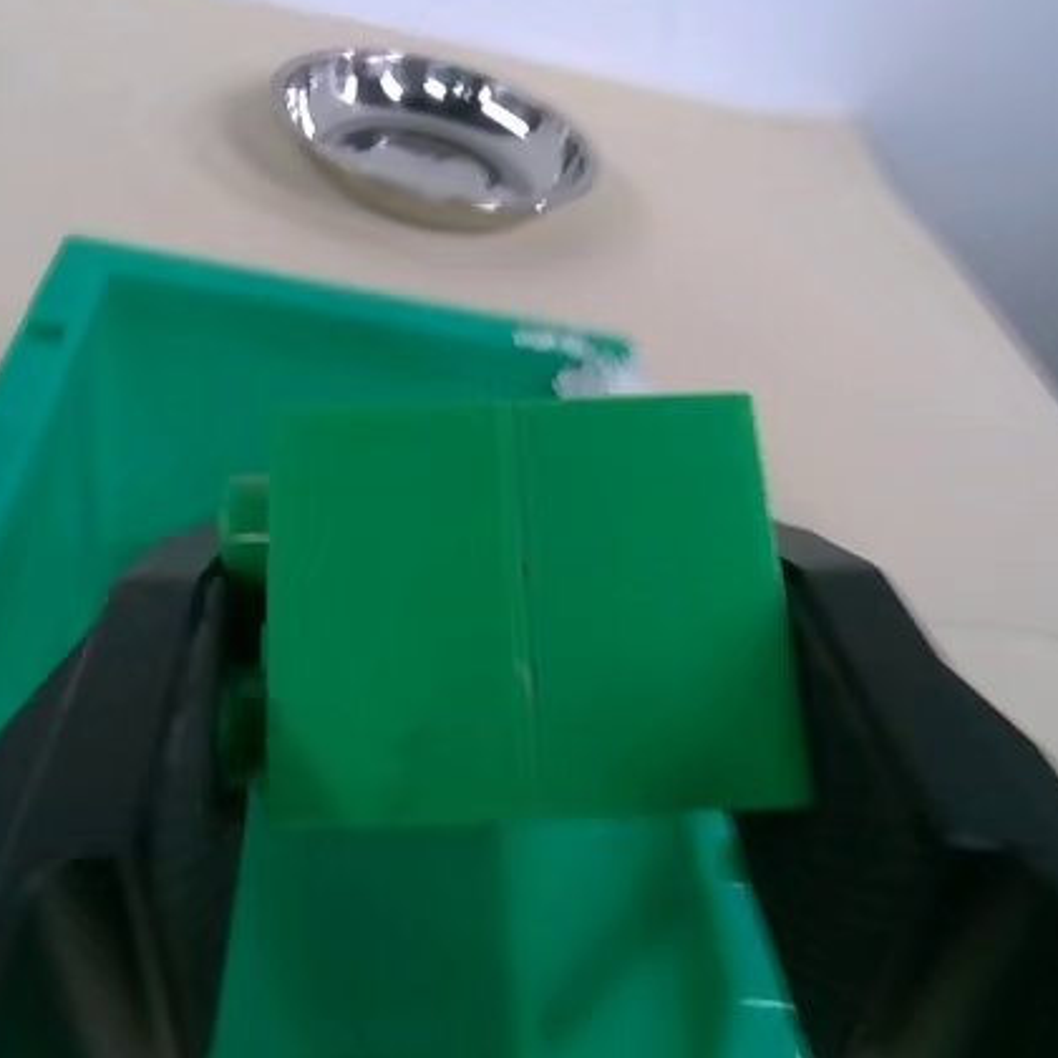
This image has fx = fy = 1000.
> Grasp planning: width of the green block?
4.0 centimetres
